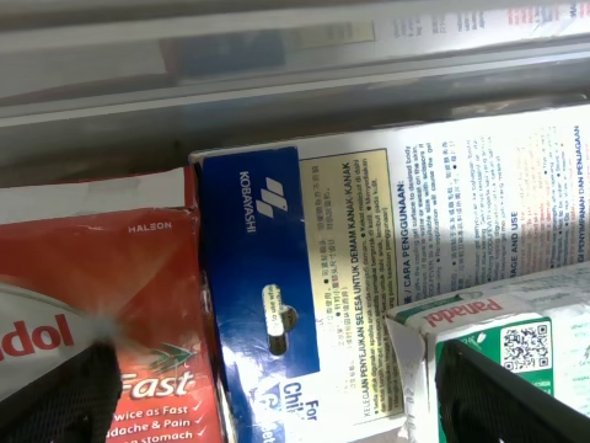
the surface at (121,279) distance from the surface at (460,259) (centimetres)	9.9
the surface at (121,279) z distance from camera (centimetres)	8.1
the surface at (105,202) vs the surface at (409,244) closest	surface at (105,202)
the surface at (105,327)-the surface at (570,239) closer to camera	surface at (105,327)
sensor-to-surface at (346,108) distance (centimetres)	14.4
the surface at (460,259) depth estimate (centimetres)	12.8
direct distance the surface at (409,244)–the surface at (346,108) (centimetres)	5.4
